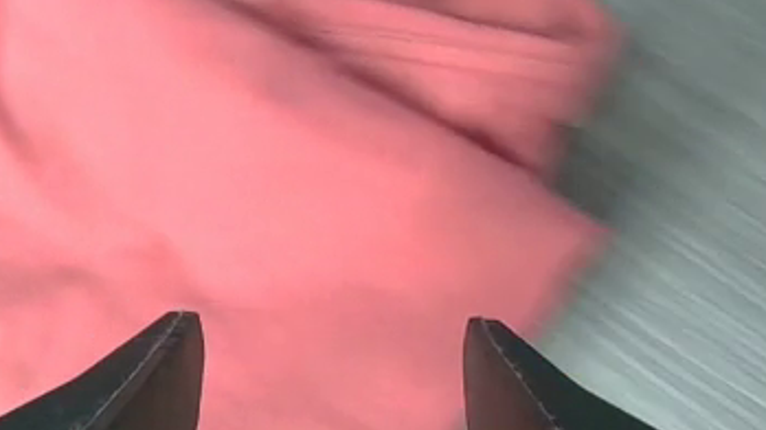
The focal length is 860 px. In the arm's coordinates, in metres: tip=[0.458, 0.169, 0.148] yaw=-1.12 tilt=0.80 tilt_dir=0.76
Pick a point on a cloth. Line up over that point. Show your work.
Cloth: pixel (299, 145)
Spot straight below the gripper: (440, 255)
Offset right in the picture ~ -0.040 m
Offset up in the picture ~ 0.030 m
Picture right, in the arm's axes = (cos(yaw), sin(yaw)) = (cos(-1.12), sin(-1.12)) = (0.436, -0.900)
Picture up, in the arm's axes = (-sin(yaw), cos(yaw)) = (0.900, 0.436)
Move = offset right * picture right + offset up * picture up = -0.040 * (0.436, -0.900) + 0.030 * (0.900, 0.436) = (0.010, 0.049) m
New position = tip + move = (0.458, 0.169) + (0.010, 0.049) = (0.468, 0.218) m
Distance to move = sqrt(0.010**2 + 0.049**2) = 0.050 m
Lined up before the move (within 0.02 m)? 0.050 >= 0.02, so no
